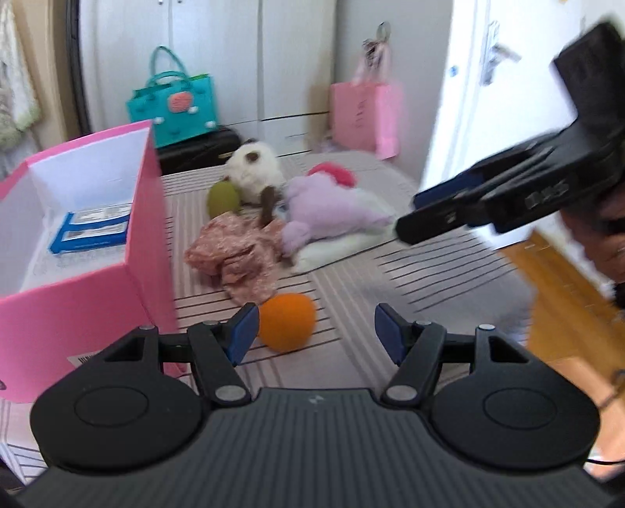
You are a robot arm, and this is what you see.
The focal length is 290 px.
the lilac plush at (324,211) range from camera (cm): 25.3
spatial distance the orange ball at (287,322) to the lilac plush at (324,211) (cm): 11.1
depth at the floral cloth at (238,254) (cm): 20.4
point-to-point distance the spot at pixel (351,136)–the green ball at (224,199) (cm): 83.1
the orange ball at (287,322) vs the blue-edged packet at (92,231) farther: blue-edged packet
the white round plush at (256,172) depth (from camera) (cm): 31.6
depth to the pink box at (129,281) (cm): 11.0
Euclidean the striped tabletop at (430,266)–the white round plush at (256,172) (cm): 21.1
